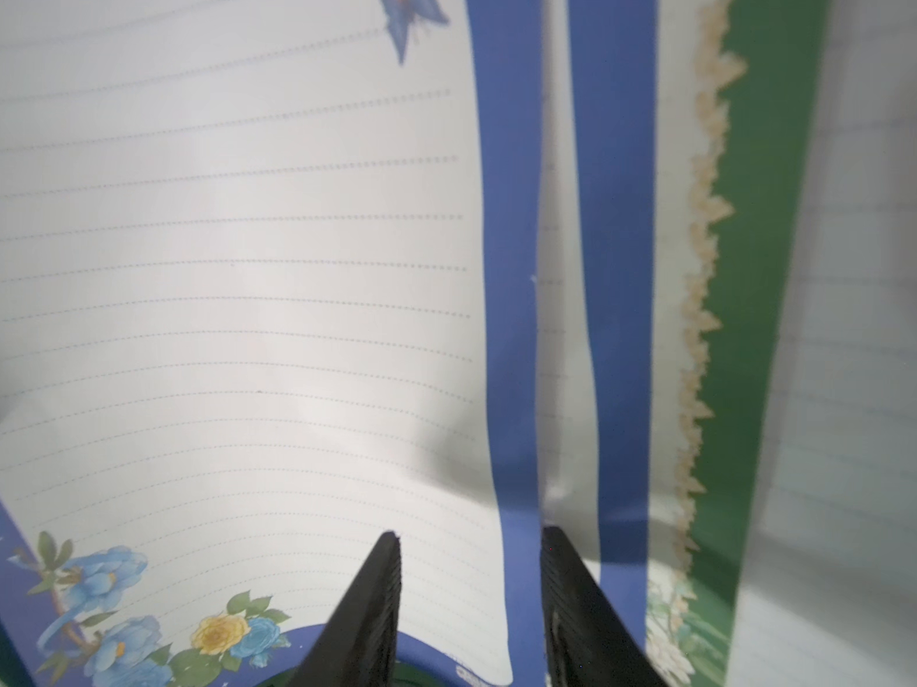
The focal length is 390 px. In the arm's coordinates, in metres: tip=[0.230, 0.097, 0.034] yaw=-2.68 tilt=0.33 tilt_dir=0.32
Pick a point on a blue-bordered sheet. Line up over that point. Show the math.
Blue-bordered sheet: pixel (215, 260)
Where the gripper would land: (481, 516)
Gap right in the image ≈ -0.065 m
Gap up in the image ≈ 0.060 m
Image right, in the arm's axes = (cos(yaw), sin(yaw)) = (cos(-2.68), sin(-2.68)) = (-0.895, -0.445)
Image up, in the arm's axes = (-sin(yaw), cos(yaw)) = (0.445, -0.895)
Move = gap right × image right + gap up × image up = -0.065 × (-0.895, -0.445) + 0.060 × (0.445, -0.895) = (0.085, -0.025) m
New position = tip + move = (0.230, 0.097) + (0.085, -0.025) = (0.315, 0.072) m
Length of the move = √(0.085² + (-0.025)²) = 0.089 m
Lined up before the move (within 0.02 m)? 0.089 ≥ 0.02, so no
